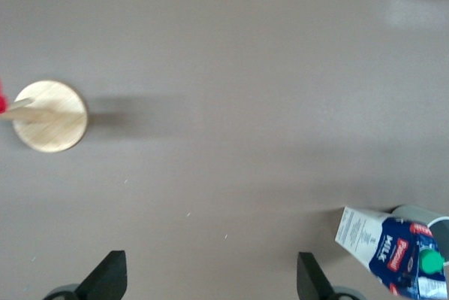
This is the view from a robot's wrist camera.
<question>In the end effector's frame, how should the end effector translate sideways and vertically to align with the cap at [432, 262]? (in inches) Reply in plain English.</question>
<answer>It's 11.1 inches to the right and 3.7 inches down.</answer>
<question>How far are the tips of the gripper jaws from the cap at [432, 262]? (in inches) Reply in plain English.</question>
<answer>Looks like 14.4 inches.</answer>
